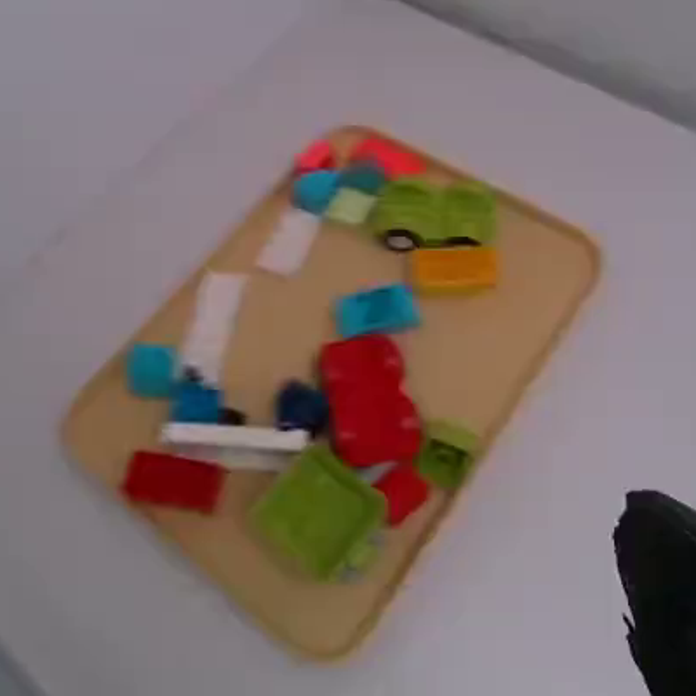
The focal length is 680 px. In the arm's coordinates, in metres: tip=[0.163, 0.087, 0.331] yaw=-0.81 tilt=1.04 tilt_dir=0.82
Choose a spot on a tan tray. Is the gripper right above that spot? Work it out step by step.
Tan tray: pixel (479, 347)
Spot straight below the gripper: (345, 681)
Error right in the picture ≈ 0.111 m
Error up in the picture ≈ 0.218 m
Picture right, in the arm's axes = (cos(yaw), sin(yaw)) = (cos(-0.81), sin(-0.81)) = (0.689, -0.724)
Picture up, in the arm's axes = (-sin(yaw), cos(yaw)) = (0.724, 0.689)
Move = error right × picture right + error up × picture up = 0.111 × (0.689, -0.724) + 0.218 × (0.724, 0.689) = (0.234, 0.070) m
Target = tip + move = (0.163, 0.087) + (0.234, 0.070) = (0.397, 0.157) m
Distance to move = √(0.234² + 0.070²) = 0.244 m
Lined up (within 0.02 m)? 0.244 ≥ 0.02, so no
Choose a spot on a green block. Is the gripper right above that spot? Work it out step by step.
Green block: pixel (321, 514)
Spot straight below the gripper: (345, 681)
Error right in the picture ≈ -0.011 m
Error up in the picture ≈ 0.092 m
Picture right, in the arm's axes = (cos(yaw), sin(yaw)) = (cos(-0.81), sin(-0.81)) = (0.689, -0.724)
Picture up, in the arm's axes = (-sin(yaw), cos(yaw)) = (0.724, 0.689)
Move = error right × picture right + error up × picture up = -0.011 × (0.689, -0.724) + 0.092 × (0.724, 0.689) = (0.059, 0.071) m
Target = tip + move = (0.163, 0.087) + (0.059, 0.071) = (0.222, 0.158) m
Distance to move = √(0.059² + 0.071²) = 0.092 m
Lined up (within 0.02 m)? 0.092 ≥ 0.02, so no
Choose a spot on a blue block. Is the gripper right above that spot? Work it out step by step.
Blue block: pixel (387, 308)
Spot straight below the gripper: (345, 681)
Error right in the picture ≈ 0.043 m
Error up in the picture ≈ 0.244 m
Picture right, in the arm's axes = (cos(yaw), sin(yaw)) = (cos(-0.81), sin(-0.81)) = (0.689, -0.724)
Picture up, in the arm's axes = (-sin(yaw), cos(yaw)) = (0.724, 0.689)
Move = error right × picture right + error up × picture up = 0.043 × (0.689, -0.724) + 0.244 × (0.724, 0.689) = (0.206, 0.137) m
Target = tip + move = (0.163, 0.087) + (0.206, 0.137) = (0.369, 0.224) m
Distance to move = √(0.206² + 0.137²) = 0.247 m
Lined up (within 0.02 m)? 0.247 ≥ 0.02, so no
